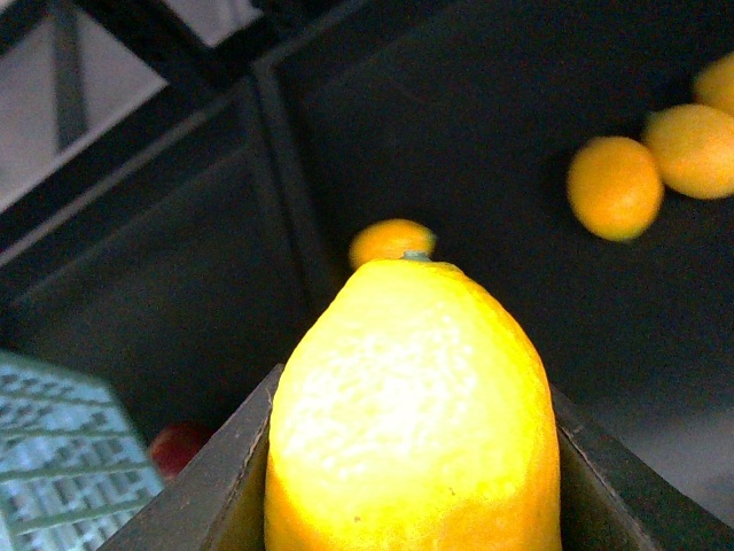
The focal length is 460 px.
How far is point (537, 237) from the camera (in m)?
0.424
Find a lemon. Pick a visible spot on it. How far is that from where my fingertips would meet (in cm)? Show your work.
Where the fingertips would meet: at (403, 383), depth ≈ 10.0 cm
Lemon: at (413, 413), depth ≈ 6.8 cm
Ahead = object depth − fingertip depth = 6.8 − 10.0 = -3.2 cm
Right of the fingertips ≈ -0.1 cm
Down from the fingertips ≈ -0.3 cm
Straight-line distance = √(ahead² + right² + down²) = √((-3.2)² + (-0.1)² + (-0.3)²) = 3.2 cm
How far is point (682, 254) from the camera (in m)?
0.368
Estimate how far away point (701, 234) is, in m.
0.367
